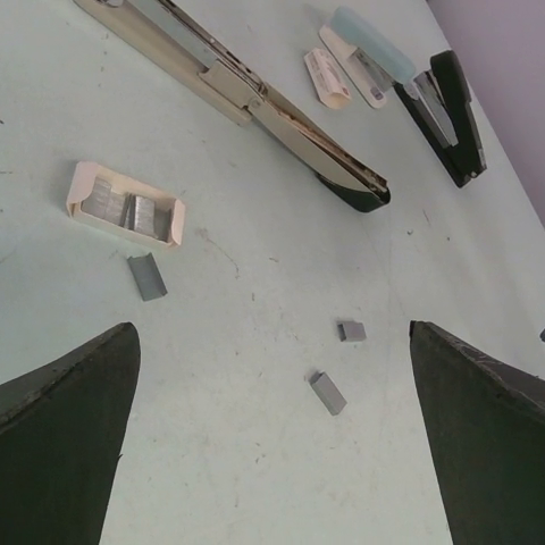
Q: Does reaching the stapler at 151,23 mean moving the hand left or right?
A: Left, I think.
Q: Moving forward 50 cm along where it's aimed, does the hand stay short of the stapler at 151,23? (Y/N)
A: N
